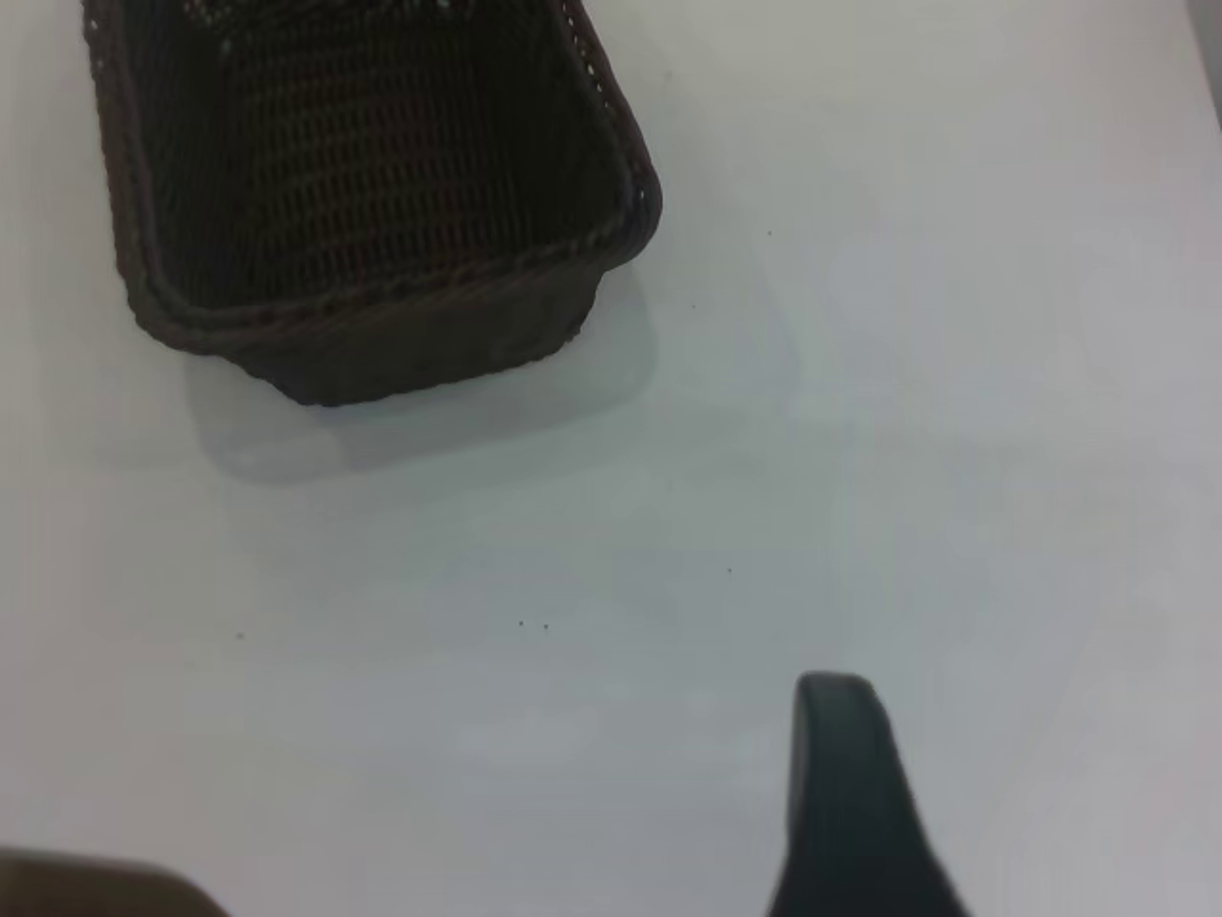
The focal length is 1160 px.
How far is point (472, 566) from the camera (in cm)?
47.1
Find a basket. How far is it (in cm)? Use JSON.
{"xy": [375, 199], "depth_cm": 54.2}
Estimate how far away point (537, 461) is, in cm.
49.7
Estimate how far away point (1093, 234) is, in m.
0.57
